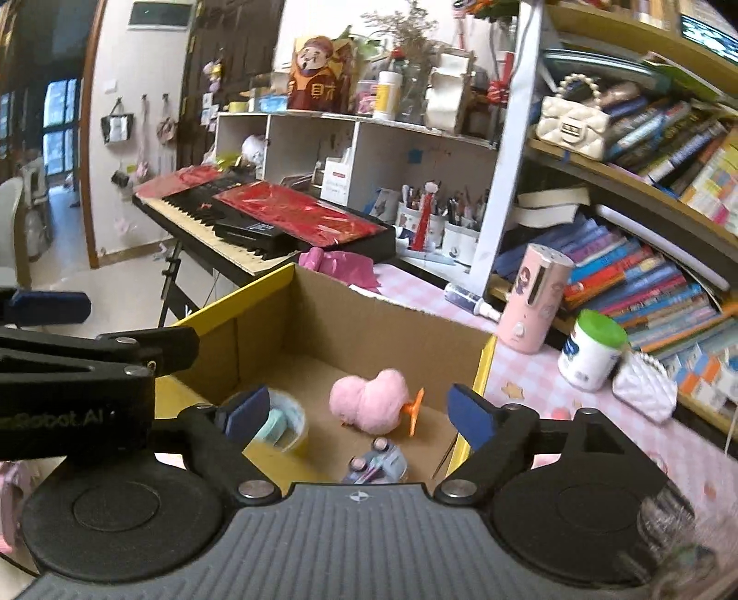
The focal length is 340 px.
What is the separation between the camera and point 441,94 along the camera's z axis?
1.659 feet

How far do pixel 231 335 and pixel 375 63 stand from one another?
0.964 meters

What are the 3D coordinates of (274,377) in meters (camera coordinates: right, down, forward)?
(-0.095, 0.082, 0.389)

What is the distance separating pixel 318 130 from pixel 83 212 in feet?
6.185

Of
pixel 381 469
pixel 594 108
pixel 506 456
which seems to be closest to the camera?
pixel 506 456

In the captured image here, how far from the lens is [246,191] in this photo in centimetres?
88.8

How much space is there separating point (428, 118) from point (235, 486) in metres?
0.619

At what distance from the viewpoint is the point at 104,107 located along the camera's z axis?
1.539 m

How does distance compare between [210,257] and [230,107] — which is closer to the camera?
[210,257]

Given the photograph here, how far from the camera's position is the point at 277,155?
1075 millimetres

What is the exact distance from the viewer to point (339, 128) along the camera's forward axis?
1.111m

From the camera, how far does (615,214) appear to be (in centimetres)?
44.8

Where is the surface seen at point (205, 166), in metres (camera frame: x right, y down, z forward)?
(-0.593, -0.554, 1.190)

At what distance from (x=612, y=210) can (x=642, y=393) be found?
12.02 inches

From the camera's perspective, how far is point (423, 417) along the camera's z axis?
0.366m

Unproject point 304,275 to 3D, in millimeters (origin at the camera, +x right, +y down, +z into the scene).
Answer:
(-58, -35, 386)

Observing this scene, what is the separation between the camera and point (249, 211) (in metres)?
0.767

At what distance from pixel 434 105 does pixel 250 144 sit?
36.78 inches

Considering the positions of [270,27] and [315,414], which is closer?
[315,414]

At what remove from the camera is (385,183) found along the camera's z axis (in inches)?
36.89

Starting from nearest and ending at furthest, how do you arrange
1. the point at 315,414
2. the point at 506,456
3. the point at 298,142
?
1. the point at 506,456
2. the point at 315,414
3. the point at 298,142

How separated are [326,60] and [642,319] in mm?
966

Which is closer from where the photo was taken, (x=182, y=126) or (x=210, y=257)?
(x=210, y=257)
